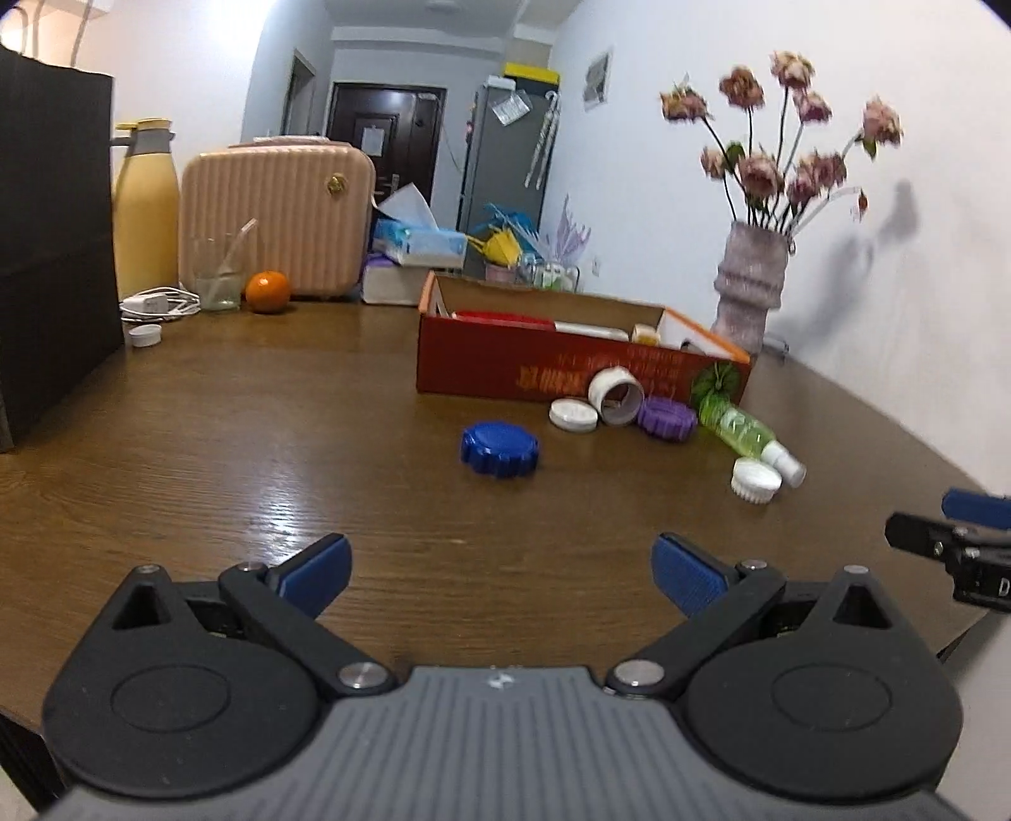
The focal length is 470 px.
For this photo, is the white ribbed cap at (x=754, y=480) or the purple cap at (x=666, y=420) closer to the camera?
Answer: the white ribbed cap
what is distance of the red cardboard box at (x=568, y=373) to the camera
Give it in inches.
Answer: 16.2 in
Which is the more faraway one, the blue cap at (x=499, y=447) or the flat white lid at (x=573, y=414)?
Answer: the flat white lid
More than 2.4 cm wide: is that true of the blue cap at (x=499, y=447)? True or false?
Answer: true
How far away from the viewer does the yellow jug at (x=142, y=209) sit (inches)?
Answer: 20.5 in
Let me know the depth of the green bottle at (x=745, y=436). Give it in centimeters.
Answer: 37.5 cm
